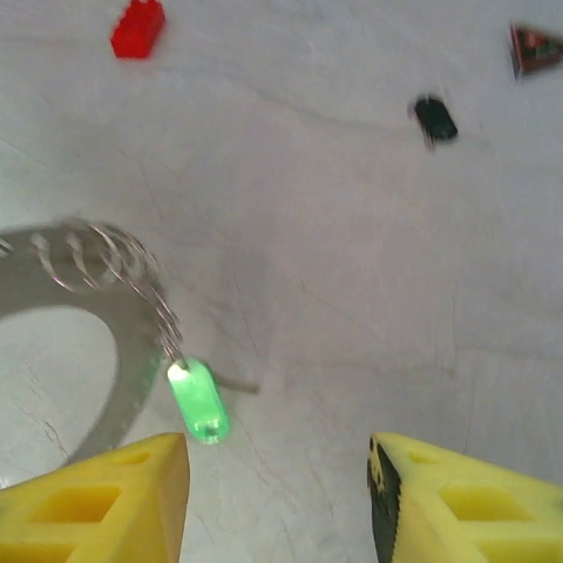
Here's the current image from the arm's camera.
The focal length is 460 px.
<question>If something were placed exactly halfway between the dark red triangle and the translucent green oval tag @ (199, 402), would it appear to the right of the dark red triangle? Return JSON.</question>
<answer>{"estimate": "no"}</answer>
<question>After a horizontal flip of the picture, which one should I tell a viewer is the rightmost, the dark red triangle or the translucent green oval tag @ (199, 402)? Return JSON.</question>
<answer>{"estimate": "the translucent green oval tag"}</answer>
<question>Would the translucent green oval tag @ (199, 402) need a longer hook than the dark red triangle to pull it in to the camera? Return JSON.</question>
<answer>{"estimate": "no"}</answer>
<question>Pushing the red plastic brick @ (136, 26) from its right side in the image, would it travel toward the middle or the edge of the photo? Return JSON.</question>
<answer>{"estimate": "the edge"}</answer>
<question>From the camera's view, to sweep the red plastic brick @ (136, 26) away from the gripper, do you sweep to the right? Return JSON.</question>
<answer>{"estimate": "no"}</answer>
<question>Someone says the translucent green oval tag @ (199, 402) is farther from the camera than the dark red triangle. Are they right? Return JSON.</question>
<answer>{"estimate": "no"}</answer>
